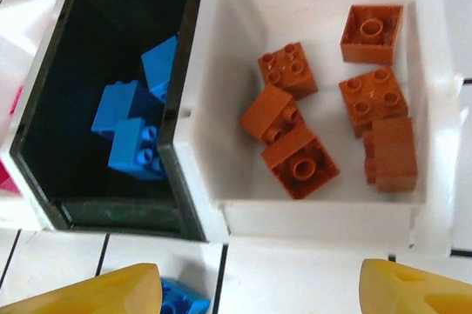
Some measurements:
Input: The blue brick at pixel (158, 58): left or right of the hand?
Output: left
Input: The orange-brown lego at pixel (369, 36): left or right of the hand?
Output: right
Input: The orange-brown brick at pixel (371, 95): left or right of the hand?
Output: right
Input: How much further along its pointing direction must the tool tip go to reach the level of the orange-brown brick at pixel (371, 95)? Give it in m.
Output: 0.123 meters
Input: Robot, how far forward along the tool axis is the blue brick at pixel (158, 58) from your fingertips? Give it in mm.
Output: 193 millimeters
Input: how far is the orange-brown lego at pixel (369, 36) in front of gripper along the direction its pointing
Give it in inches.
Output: 5.9 inches
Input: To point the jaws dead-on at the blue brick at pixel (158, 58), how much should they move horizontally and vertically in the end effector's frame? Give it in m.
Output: 0.071 meters to the left and 0.021 meters up
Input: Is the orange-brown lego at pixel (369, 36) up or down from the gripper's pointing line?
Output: up
